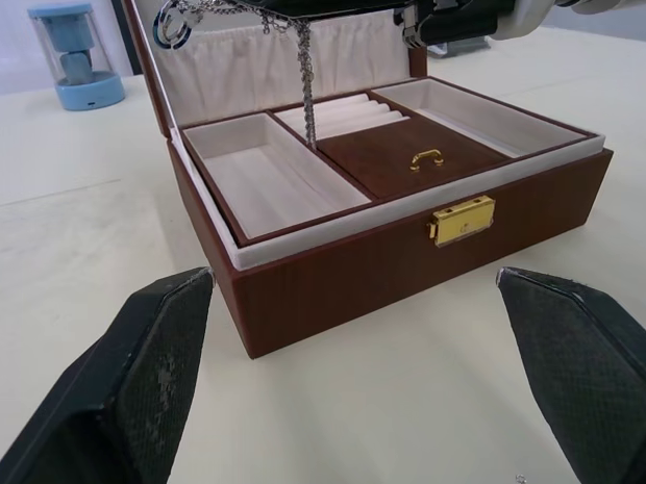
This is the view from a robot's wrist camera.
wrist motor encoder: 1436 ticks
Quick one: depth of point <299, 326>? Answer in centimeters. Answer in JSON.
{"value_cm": 19.0}
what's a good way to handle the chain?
grip it gently and lower it slowly so it doesn't tangle or snag.
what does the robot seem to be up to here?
it looks like a silver chain is being put into or taken out of an open jewelry box.
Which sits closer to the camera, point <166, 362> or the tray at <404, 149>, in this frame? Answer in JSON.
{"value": "point <166, 362>"}
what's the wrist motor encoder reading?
1436 ticks
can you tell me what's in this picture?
an open brown case with pale lined compartments and a gold latch sits on a white table, with a silver chain hanging over it from another gripper and a light blue object in the background.
